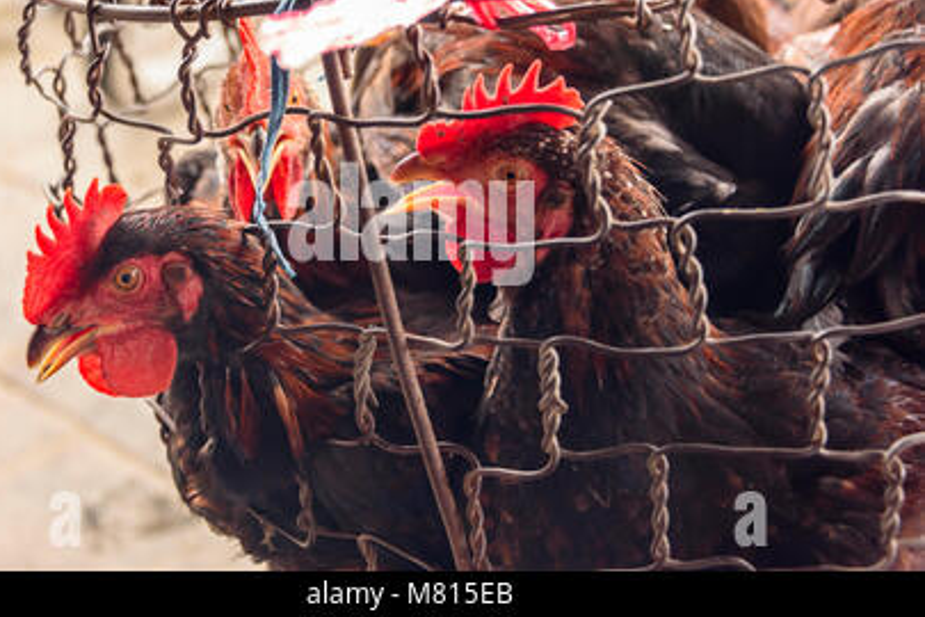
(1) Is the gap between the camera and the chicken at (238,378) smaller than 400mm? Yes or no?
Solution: No
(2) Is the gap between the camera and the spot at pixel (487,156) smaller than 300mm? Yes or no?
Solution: No
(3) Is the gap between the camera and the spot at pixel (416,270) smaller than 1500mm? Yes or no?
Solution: Yes
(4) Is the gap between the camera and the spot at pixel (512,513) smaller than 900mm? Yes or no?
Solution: Yes
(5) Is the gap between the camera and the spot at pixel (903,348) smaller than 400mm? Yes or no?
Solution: No
